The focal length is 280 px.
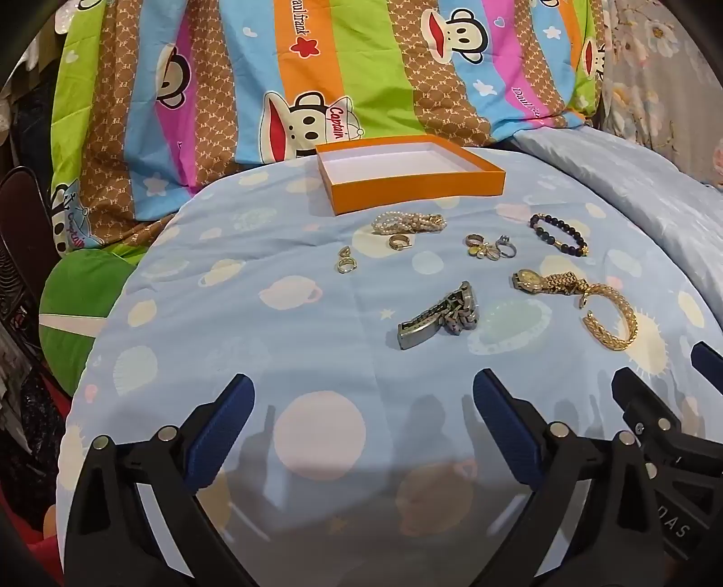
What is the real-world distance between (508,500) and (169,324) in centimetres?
24.9

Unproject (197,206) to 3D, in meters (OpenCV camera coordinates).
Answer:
(-0.244, -0.129, 0.347)

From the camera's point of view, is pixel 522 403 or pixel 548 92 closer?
pixel 522 403

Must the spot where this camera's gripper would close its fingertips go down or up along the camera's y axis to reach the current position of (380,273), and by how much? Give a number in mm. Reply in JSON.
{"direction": "up", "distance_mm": 49}

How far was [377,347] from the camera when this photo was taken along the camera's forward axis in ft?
0.520

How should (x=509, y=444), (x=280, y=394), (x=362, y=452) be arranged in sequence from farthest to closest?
(x=280, y=394) → (x=362, y=452) → (x=509, y=444)

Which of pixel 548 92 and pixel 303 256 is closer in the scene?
pixel 303 256

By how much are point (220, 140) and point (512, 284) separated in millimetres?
602

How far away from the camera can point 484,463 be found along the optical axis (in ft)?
0.337

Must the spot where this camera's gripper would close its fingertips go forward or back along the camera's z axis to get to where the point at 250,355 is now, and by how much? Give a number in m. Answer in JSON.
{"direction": "forward", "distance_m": 0.029}

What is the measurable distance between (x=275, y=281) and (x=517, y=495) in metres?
0.209

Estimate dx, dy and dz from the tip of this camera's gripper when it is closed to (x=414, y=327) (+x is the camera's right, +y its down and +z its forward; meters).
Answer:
(0.030, -0.015, 0.024)

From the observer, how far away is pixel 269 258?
9.09 inches

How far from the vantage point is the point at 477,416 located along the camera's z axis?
12.0 centimetres

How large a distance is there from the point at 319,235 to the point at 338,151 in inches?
9.39

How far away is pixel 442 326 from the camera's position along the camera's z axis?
163 millimetres

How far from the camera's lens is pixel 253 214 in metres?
0.300

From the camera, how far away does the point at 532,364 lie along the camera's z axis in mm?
136

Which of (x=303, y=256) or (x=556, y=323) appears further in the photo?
(x=303, y=256)

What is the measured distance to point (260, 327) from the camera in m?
0.176

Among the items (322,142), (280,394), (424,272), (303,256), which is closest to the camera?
(280,394)

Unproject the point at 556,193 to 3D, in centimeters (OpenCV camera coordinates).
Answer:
(26.9, -13.8, 29.9)

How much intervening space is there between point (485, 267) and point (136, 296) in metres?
0.322

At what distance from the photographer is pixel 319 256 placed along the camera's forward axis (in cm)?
22.6

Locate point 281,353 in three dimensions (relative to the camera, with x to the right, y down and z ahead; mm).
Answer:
(-48, 36, 160)

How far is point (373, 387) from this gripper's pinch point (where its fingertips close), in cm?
1.8

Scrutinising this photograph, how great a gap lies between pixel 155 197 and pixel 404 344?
2.028ft
